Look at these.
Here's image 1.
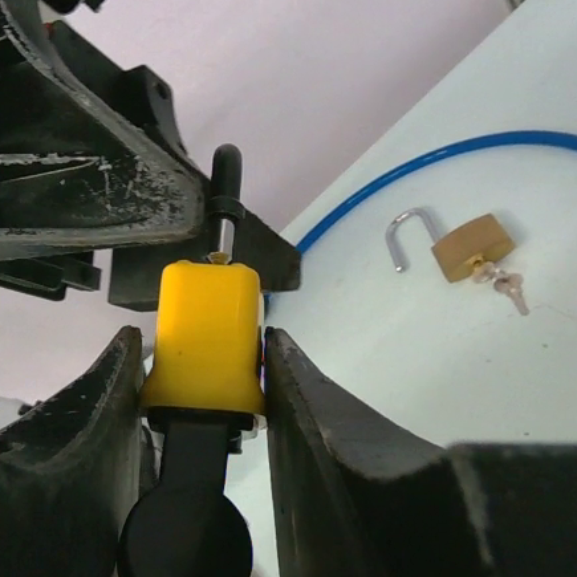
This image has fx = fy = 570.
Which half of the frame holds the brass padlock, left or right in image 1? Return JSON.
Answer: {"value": "right"}
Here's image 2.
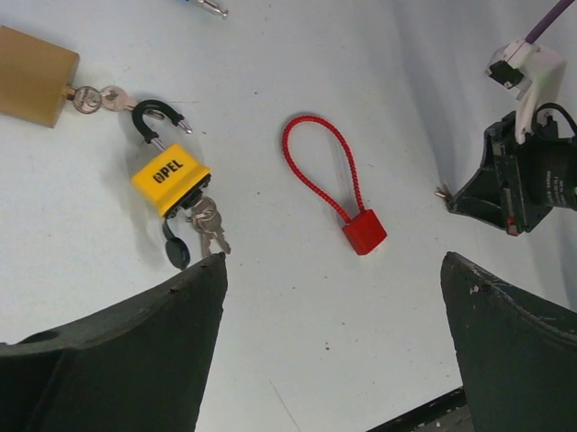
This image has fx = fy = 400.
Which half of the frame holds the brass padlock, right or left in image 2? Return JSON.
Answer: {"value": "left"}
